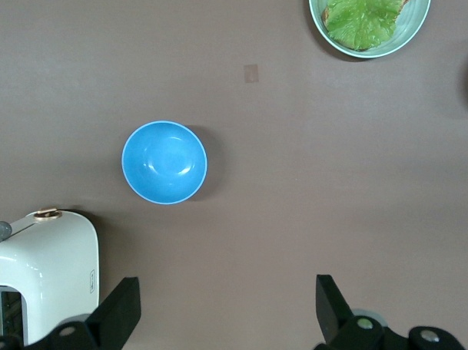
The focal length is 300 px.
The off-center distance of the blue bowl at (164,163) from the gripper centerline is 14 cm left.
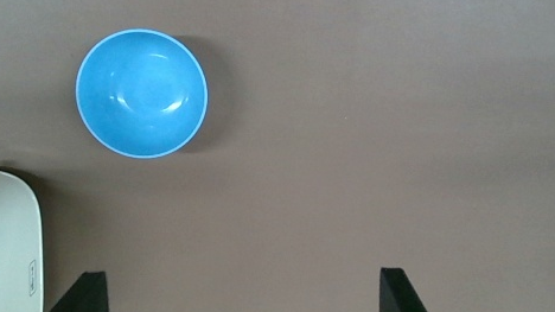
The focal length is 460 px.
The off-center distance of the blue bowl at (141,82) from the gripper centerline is 14 cm left.
